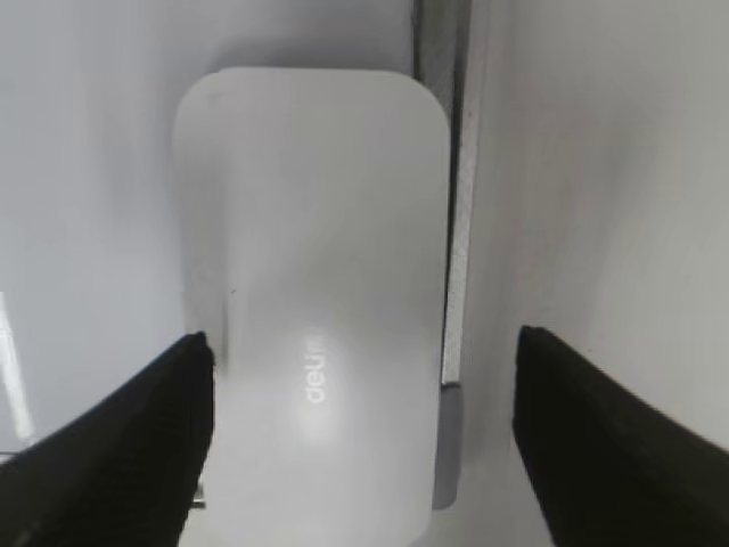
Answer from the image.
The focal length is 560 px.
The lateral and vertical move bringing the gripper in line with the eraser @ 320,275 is ten millimetres to the left and twelve millimetres up.
